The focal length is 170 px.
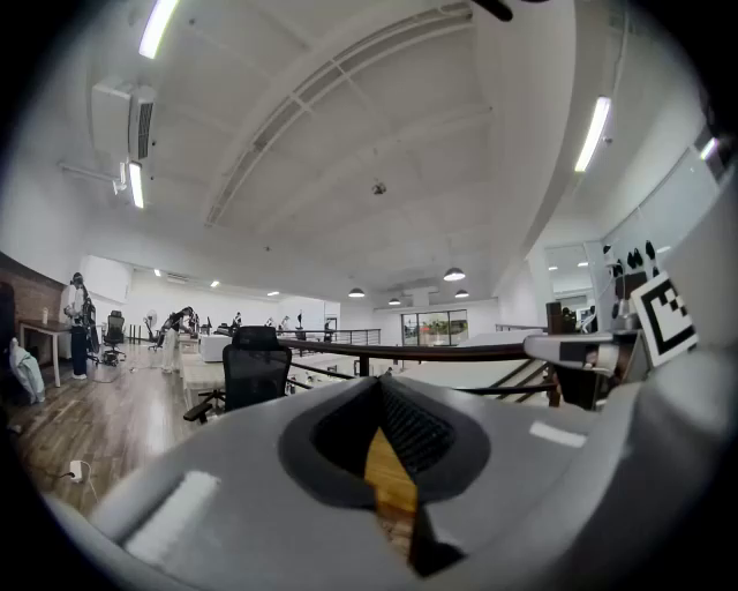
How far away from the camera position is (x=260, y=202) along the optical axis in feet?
9.460

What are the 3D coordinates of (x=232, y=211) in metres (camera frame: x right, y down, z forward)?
(-3.027, -1.780, 2.935)

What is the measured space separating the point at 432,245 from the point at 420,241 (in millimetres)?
457

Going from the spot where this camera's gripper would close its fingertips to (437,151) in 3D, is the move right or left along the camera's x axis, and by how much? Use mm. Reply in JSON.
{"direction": "right", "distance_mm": 954}

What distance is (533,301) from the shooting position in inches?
99.48

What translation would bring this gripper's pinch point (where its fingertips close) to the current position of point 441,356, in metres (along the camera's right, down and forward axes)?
(0.350, 0.270, 0.727)

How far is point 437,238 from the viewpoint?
4.376m

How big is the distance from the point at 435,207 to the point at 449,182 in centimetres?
66.4

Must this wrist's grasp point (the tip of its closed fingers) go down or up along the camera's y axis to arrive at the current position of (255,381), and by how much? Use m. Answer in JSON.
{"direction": "down", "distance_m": 0.546}

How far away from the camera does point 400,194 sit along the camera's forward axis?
2965mm

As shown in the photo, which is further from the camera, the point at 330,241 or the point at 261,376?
the point at 330,241

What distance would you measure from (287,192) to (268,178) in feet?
1.481

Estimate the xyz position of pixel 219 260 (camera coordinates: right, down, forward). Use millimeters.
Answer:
(-3648, -806, 3312)

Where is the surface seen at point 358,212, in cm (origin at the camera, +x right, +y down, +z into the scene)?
(-30.5, -173.7, 349.7)

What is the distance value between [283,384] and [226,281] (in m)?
3.913

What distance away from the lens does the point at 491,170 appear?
2195 mm

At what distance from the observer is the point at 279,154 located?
1956 millimetres

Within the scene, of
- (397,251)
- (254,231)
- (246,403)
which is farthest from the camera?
(397,251)

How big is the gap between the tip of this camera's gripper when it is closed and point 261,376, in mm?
1294

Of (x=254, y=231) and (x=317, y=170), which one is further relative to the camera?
(x=254, y=231)

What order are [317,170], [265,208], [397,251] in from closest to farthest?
[317,170]
[265,208]
[397,251]

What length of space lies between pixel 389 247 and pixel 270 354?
439.8 centimetres

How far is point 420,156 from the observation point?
2143 millimetres

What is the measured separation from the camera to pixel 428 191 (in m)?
2.848

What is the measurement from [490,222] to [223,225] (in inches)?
255.15

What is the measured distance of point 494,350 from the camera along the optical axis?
0.717m

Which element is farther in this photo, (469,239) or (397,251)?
(397,251)
